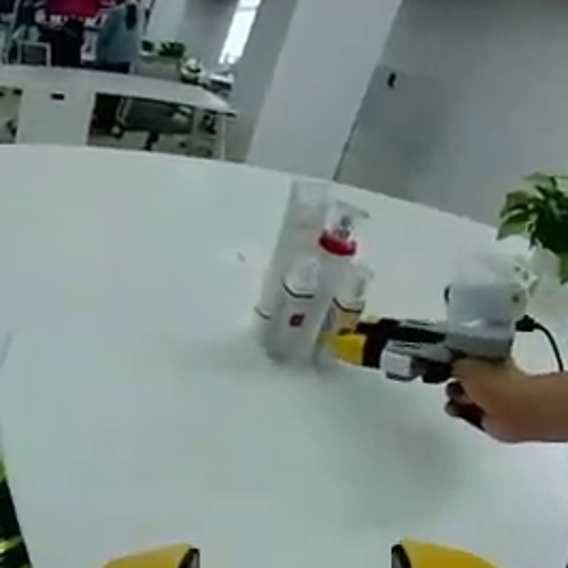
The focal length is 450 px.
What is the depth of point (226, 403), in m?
0.40
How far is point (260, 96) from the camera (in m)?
2.52
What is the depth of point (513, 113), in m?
2.42
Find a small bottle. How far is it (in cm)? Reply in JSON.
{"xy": [290, 335], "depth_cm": 46.4}
